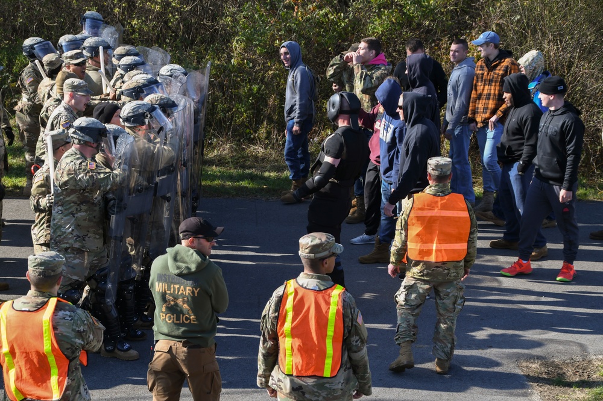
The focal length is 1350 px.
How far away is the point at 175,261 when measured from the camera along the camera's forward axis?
8422 millimetres

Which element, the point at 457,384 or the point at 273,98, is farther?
the point at 273,98

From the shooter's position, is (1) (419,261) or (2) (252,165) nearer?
(1) (419,261)

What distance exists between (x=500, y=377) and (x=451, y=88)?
836 cm

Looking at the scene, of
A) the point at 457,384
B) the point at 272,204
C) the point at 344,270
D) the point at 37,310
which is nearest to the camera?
the point at 37,310

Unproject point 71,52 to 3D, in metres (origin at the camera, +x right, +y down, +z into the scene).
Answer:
(-2.74, -1.77, 16.16)

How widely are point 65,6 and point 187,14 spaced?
2624mm

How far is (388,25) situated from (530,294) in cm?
1109

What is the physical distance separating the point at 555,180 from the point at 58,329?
8.00 m

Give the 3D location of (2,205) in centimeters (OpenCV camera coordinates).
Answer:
(-369, 6, 1672)

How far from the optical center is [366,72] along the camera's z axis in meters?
18.0

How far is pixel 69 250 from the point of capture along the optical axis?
35.9 ft

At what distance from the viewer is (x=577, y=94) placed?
881 inches

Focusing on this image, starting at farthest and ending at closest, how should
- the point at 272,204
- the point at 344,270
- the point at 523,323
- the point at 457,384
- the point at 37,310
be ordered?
the point at 272,204, the point at 344,270, the point at 523,323, the point at 457,384, the point at 37,310

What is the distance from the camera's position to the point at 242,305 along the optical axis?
44.3 feet

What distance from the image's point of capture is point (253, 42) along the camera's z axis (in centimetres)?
2455

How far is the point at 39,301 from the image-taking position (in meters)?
7.61

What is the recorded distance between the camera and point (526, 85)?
1609cm

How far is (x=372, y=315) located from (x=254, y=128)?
41.8 ft

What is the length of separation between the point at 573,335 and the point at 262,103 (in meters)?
13.7

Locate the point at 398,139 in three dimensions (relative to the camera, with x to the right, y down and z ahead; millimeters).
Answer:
(1078, -671, 15000)

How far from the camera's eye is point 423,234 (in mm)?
10781

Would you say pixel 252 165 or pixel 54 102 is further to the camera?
pixel 252 165
